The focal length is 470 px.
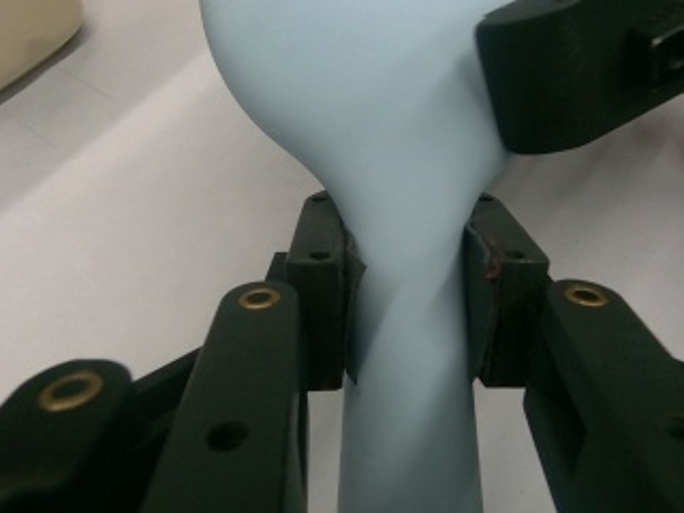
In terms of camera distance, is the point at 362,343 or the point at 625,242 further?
the point at 625,242

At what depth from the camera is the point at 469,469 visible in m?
0.087

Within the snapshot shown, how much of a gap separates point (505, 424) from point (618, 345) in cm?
9.0

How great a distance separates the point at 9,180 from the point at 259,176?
0.100 m

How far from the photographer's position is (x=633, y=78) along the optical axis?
6.8 centimetres

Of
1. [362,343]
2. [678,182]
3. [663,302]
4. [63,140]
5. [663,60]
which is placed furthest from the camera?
[63,140]

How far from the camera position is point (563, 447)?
2.63 inches

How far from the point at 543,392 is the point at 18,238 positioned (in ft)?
0.627

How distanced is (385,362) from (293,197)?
0.105 metres

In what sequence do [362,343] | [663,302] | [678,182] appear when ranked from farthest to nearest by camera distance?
[678,182]
[663,302]
[362,343]

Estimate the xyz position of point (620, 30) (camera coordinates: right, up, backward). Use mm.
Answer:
(40, 32, -64)

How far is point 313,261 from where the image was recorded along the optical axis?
8.2 centimetres

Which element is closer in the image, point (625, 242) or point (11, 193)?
point (625, 242)

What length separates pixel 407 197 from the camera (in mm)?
83

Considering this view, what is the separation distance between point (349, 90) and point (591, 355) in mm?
53

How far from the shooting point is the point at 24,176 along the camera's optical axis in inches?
7.67

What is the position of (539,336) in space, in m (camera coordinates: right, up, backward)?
(0.034, -0.014, -0.076)

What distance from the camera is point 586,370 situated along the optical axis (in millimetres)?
58

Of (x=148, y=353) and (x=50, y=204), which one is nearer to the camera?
(x=148, y=353)

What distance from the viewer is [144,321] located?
165 millimetres

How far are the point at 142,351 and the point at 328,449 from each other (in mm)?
71

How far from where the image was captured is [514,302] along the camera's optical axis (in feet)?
0.254

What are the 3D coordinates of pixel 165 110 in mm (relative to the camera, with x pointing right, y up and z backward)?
(-76, 63, -206)
